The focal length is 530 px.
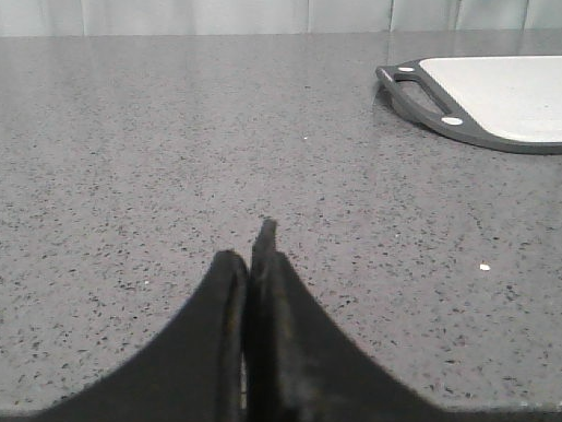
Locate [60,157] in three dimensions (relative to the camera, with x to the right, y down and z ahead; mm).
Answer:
(-156, -37, 372)

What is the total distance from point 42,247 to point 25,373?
8.7cm

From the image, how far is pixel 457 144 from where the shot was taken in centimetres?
39.0

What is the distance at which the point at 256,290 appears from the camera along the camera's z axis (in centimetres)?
11.3

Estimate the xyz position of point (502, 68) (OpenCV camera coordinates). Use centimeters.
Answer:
(22.2, -14.3, 54.2)

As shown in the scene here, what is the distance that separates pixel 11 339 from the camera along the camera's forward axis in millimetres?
219

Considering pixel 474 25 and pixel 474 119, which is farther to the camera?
pixel 474 25

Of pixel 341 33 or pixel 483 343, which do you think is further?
pixel 341 33

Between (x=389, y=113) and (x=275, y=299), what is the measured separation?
37.6cm

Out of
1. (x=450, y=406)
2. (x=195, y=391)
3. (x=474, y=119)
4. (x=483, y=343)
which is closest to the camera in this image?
(x=195, y=391)

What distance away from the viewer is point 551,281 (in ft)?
0.832

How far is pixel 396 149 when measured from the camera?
0.385m

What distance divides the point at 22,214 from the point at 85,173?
2.24 inches

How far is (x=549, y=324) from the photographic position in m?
0.229

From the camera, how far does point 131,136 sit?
406 mm

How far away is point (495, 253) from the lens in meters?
0.273

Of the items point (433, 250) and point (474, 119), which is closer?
point (433, 250)

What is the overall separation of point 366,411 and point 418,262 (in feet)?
0.679

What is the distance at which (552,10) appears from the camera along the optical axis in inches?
29.25

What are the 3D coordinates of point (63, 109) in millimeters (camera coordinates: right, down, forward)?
(-191, -89, 460)

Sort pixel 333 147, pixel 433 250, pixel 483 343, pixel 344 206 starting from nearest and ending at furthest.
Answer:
pixel 483 343 < pixel 433 250 < pixel 344 206 < pixel 333 147

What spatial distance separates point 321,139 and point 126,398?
13.74 inches

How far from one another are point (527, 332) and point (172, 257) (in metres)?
0.160
